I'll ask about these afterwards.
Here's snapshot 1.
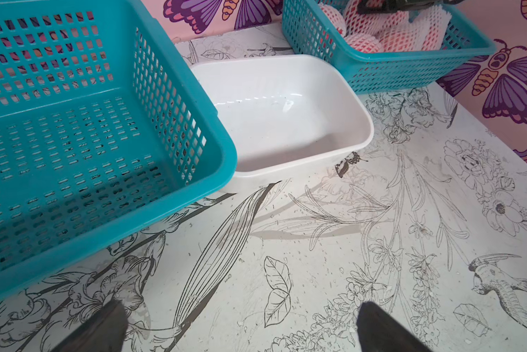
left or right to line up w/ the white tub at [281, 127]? right
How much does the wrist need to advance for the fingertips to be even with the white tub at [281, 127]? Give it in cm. 29.8
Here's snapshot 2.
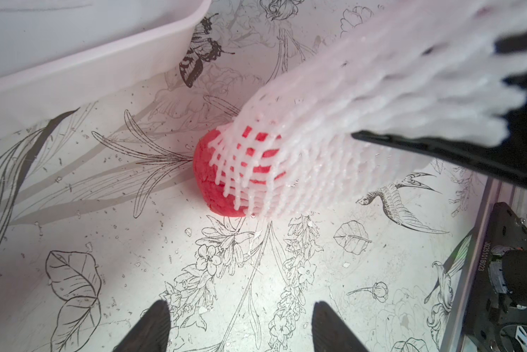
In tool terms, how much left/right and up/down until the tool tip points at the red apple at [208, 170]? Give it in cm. left 2.2; up 2.3
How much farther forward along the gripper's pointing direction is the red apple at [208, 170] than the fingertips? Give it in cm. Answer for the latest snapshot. 7.9
